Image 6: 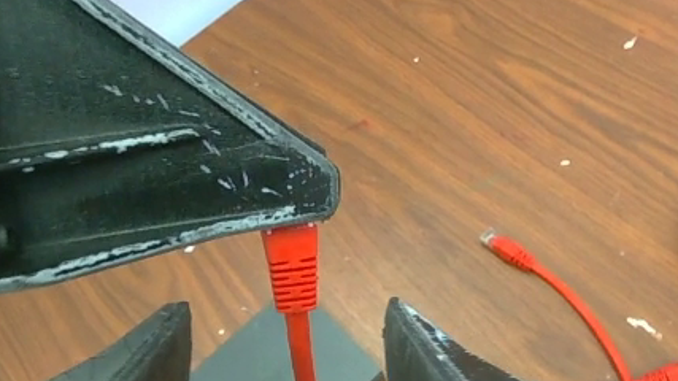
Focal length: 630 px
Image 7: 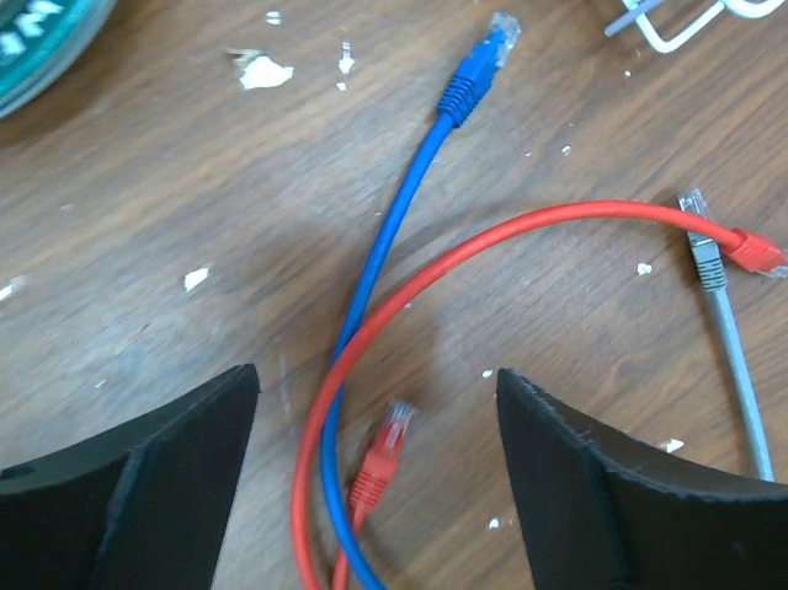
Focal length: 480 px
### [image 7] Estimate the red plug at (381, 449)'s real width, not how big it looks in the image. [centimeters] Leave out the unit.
1.3

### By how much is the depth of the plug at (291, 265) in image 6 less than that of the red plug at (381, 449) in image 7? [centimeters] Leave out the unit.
3.8

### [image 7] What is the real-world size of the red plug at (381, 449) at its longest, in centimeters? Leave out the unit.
4.5

